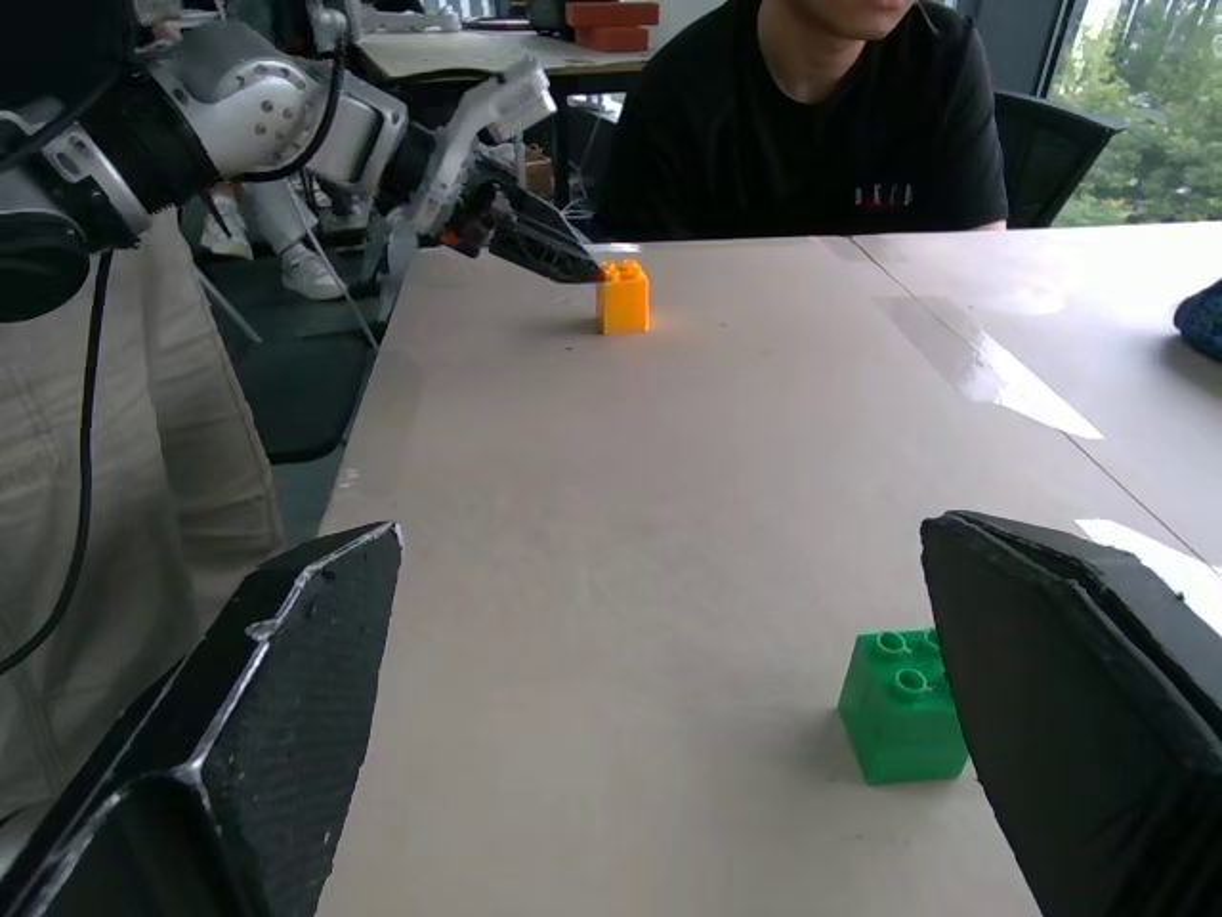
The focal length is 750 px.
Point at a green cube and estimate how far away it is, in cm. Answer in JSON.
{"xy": [902, 709], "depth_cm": 20.5}
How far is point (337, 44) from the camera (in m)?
0.394
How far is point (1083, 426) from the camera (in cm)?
39.3
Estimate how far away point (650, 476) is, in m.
0.360
